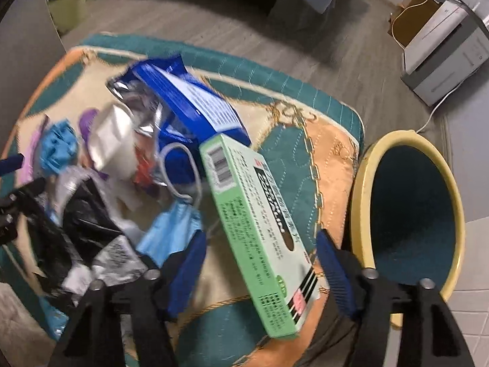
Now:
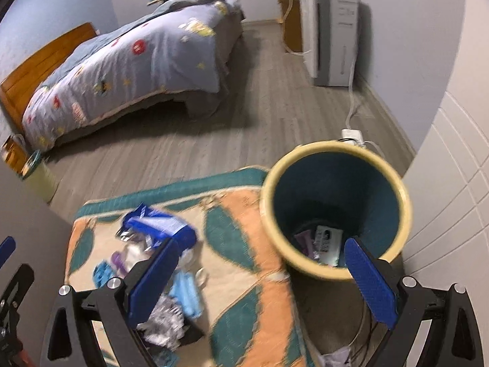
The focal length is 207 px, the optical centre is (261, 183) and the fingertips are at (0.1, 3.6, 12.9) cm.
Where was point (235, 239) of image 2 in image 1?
[302, 194]
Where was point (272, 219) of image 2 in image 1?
[368, 203]
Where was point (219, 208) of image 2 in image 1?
[299, 131]
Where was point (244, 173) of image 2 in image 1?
[347, 110]
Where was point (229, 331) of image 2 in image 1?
[221, 333]
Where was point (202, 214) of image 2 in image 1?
[267, 125]
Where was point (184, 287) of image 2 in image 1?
[182, 234]
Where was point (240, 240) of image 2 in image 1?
[308, 200]
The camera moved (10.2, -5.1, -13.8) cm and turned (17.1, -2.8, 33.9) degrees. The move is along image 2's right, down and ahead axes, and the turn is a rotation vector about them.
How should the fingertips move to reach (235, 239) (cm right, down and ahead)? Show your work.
In image 1: (302, 194)
Lens distortion: small
With the camera's turn undone = (302, 194) rotated by (-17.1, 2.8, -33.9) degrees = (332, 226)
Shift in x = 332 - 235 = 97 px
Pixels from centre = 332 - 261 = 71 px
Depth = (focal length * move right - pixels from centre * move ahead) / shift = (207 * 10.2 - 71 * (-13.8)) / 97 = (2111.4 - (-979.8)) / 97 = 3091.2 / 97 = 31.9 cm
Right of the camera: about -4.1 cm
Down from the camera: about 8.9 cm
Offset = (right, down, depth) - fingertips = (-4.1, 8.9, 31.9) - (0.1, 3.6, 12.9) = (-4.2, 5.3, 19.0) cm
Is that point where the fingertips would close? no
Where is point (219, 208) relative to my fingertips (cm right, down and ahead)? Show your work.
In image 1: (299, 131)
Lens distortion: small
With the camera's turn undone = (299, 131) rotated by (-17.1, 2.8, -33.9) degrees = (290, 176)
Shift in x = 290 - 219 = 71 px
Pixels from centre = 290 - 261 = 29 px
Depth = (focal length * move right - pixels from centre * move ahead) / shift = (207 * 10.2 - 29 * (-13.8)) / 71 = (2111.4 - (-400.2)) / 71 = 2511.6 / 71 = 35.4 cm
Right of the camera: about -7.4 cm
Down from the camera: about 4.3 cm
Offset = (right, down, depth) - fingertips = (-7.4, 4.3, 35.4) - (0.1, 3.6, 12.9) = (-7.5, 0.7, 22.5) cm
Is that point where the fingertips would close? no
